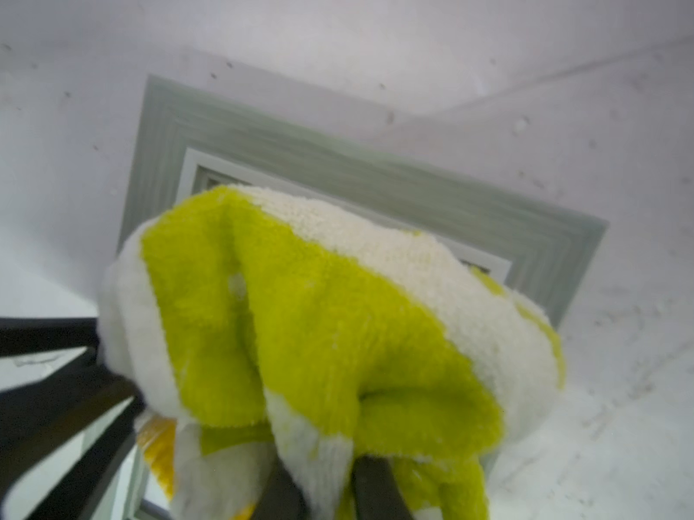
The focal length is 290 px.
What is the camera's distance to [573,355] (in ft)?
0.355

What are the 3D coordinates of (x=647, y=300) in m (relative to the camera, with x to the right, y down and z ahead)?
(0.098, 0.012, 0.103)

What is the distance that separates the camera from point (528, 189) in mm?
101

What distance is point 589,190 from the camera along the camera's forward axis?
100mm

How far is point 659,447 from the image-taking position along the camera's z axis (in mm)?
110

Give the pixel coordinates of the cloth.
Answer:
[298, 315]

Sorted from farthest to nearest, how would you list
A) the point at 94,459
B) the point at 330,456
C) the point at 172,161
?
the point at 172,161 → the point at 94,459 → the point at 330,456

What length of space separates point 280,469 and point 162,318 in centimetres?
4.8

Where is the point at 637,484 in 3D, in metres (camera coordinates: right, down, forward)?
(0.102, 0.074, 0.112)

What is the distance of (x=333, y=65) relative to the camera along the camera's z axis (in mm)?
102

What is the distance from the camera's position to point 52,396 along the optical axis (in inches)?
2.79

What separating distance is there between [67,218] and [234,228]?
0.106 metres

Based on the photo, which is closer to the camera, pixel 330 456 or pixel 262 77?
pixel 330 456

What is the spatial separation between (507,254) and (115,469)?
5.64 inches

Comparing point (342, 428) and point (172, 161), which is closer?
point (342, 428)

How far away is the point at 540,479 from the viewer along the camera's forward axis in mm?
116

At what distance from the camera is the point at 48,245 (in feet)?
0.416

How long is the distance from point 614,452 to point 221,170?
6.76 inches
